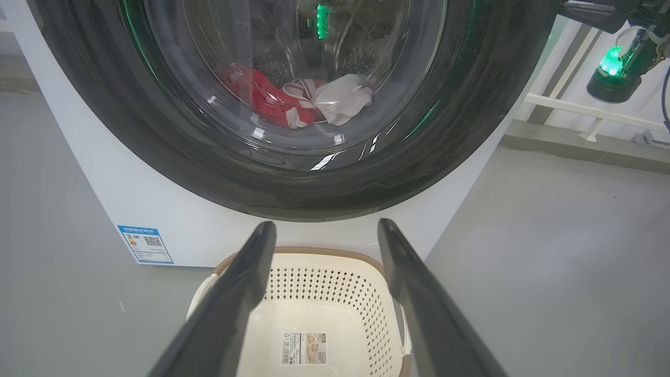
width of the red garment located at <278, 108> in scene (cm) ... 5.1
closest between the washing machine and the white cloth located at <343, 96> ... washing machine
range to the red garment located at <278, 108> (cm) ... 39.8
